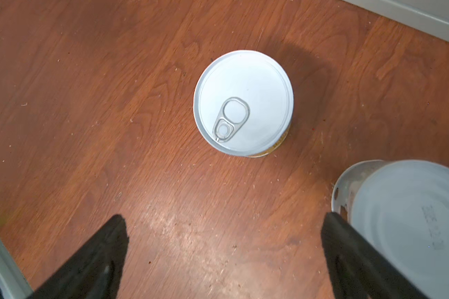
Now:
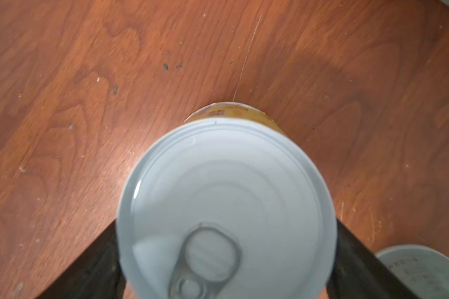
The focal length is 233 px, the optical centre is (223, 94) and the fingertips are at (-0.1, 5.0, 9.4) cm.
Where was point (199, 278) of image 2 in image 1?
[228, 123]
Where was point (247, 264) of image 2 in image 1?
[252, 116]
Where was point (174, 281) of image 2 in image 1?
[217, 125]
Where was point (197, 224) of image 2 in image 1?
[229, 98]
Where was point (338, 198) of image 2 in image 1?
[318, 128]
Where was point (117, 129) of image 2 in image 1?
[184, 95]
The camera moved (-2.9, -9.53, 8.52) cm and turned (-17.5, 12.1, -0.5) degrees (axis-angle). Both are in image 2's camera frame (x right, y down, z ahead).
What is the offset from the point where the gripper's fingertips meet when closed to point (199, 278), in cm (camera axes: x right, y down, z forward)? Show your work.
Same point in image 1: (228, 123)
Lens distortion: small
Corrected for the turn = (228, 123) rotated by (17.5, -12.1, 0.5) degrees = (178, 51)
Disparity in y = 51 - 278 = -227 px
Pixels from centre = 51 - 94 = -43 px
Depth = (focal length × move down - pixels from centre × move ahead) / disparity = (233 × (-9.53) - (-43) × 8.52) / (-227) = (-2220.49 - (-366.36)) / (-227) = -1854.13 / (-227) = 8.2 cm
Right of the camera ≈ -0.8 cm
Down from the camera ≈ 6.1 cm
Offset = (right, down, depth) - fingertips = (-0.8, 6.1, 8.2) - (-0.1, 5.0, 9.4) = (-0.7, 1.1, -1.2) cm
Between the fingers? yes
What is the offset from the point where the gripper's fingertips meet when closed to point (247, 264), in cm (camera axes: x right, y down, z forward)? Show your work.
Same point in image 1: (252, 116)
Lens distortion: small
Corrected for the turn = (252, 116) rotated by (17.5, -12.1, 0.5) degrees = (202, 44)
Disparity in y = 44 - 264 = -220 px
Pixels from centre = 44 - 94 = -50 px
Depth = (focal length × move down - pixels from centre × move ahead) / disparity = (233 × (-9.53) - (-50) × 8.52) / (-220) = (-2220.49 - (-426)) / (-220) = -1794.49 / (-220) = 8.2 cm
Right of the camera ≈ 0.9 cm
Down from the camera ≈ 5.6 cm
Offset = (right, down, depth) - fingertips = (0.9, 5.6, 8.2) - (-0.1, 5.0, 9.4) = (1.0, 0.6, -1.2) cm
Between the fingers? yes
